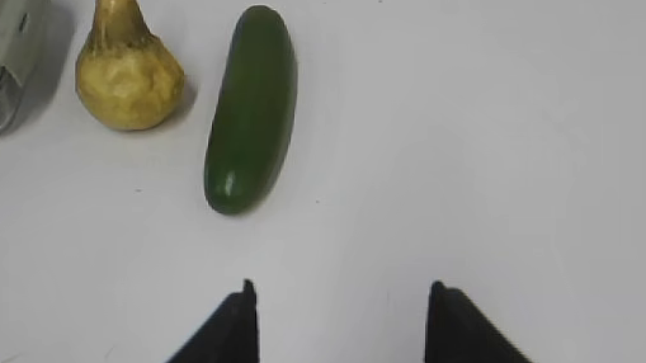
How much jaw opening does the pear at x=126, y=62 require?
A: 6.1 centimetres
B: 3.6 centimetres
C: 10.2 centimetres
A
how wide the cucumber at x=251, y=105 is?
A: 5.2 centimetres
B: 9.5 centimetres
A
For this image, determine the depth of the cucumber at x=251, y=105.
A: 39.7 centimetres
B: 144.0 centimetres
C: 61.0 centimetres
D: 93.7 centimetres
A
